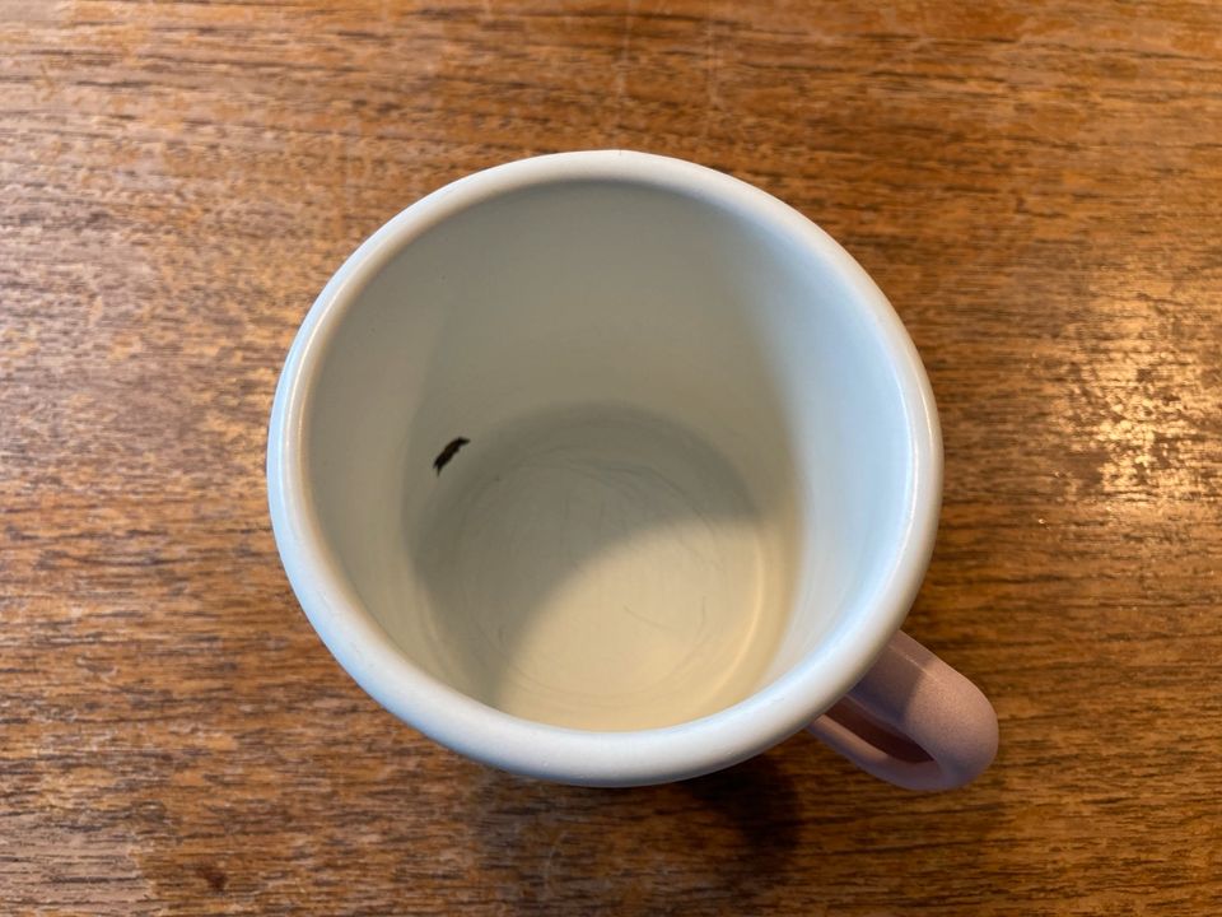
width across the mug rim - 3.2 inches.
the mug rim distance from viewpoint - 7.0 inches.
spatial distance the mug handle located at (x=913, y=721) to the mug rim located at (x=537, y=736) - 2.0 inches.
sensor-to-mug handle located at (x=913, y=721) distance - 7.7 inches.
